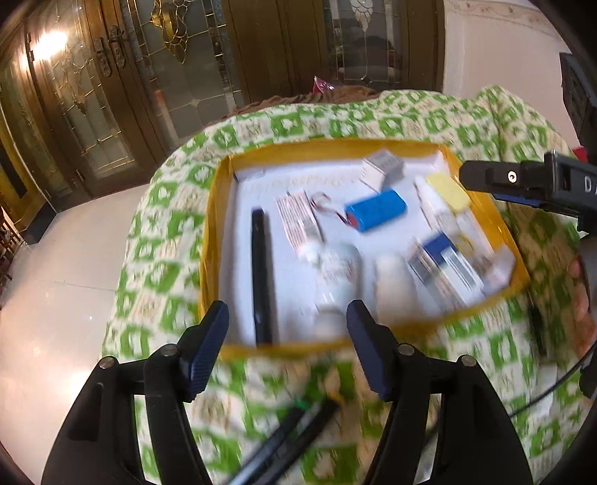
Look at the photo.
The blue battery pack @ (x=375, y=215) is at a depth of 22 cm.
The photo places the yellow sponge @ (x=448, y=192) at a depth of 23 cm.
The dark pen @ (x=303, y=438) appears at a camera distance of 12 cm.
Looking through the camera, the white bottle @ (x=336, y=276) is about 17 cm away.
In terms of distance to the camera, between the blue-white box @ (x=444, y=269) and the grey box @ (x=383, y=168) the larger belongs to the grey box.
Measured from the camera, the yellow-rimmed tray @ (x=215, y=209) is 22 cm away.
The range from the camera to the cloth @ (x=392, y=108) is 38 cm.
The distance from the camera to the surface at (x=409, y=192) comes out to 25 cm.
